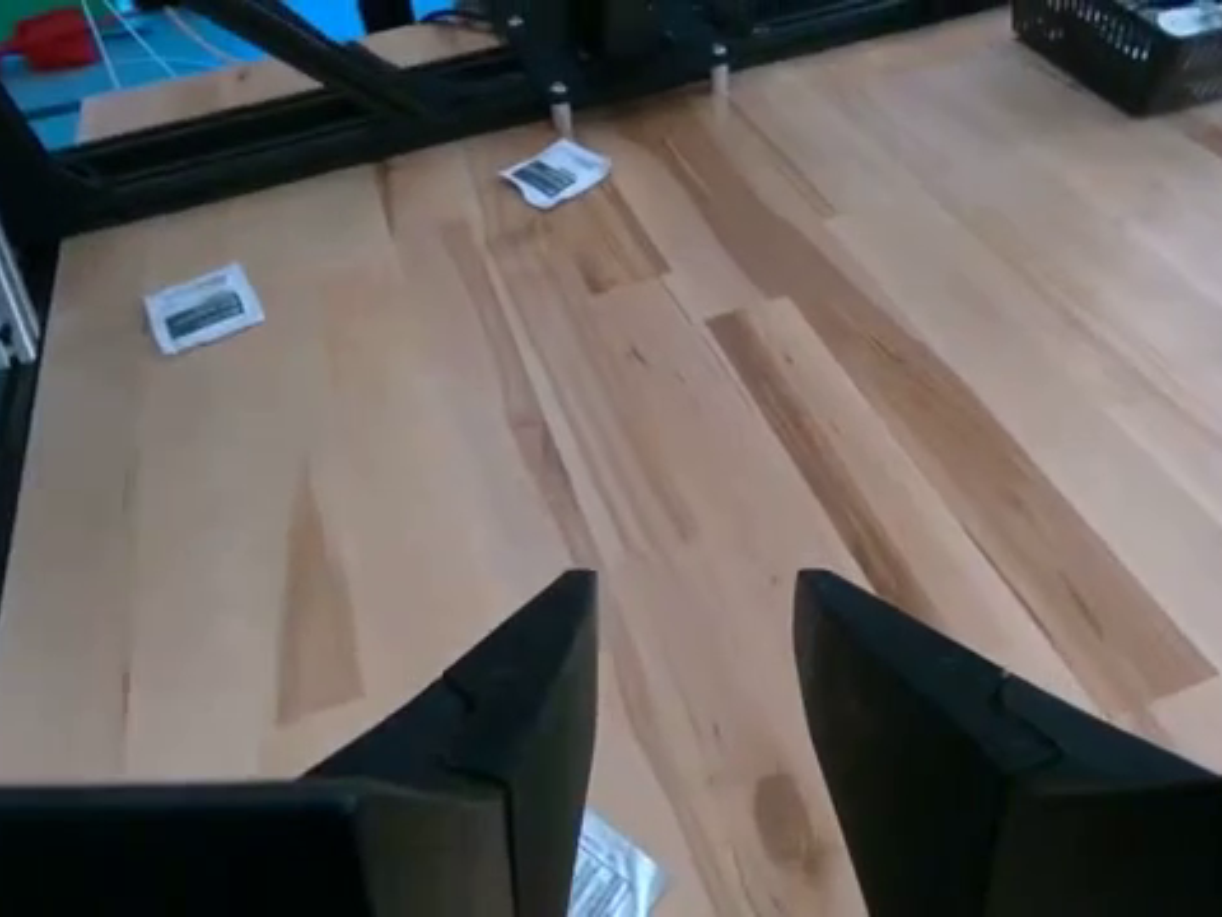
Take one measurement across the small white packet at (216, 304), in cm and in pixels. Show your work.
True span ≈ 5.3 cm
Opposite edges: (150, 329), (253, 291)
Apparent span = √((253 - 150)² + (329 - 291)²) = 110 px
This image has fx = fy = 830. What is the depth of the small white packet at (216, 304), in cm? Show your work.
Distance from the camera = focal length · true span / apparent span = 830 · 5.3 / 110 = 40.0 cm
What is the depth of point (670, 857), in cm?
24.4
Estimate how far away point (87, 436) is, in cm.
37.3
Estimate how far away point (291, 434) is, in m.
0.364
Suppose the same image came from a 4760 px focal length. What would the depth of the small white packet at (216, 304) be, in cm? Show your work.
Distance from the camera = focal length · true span / apparent span = 4760 · 5.3 / 110 = 229.3 cm
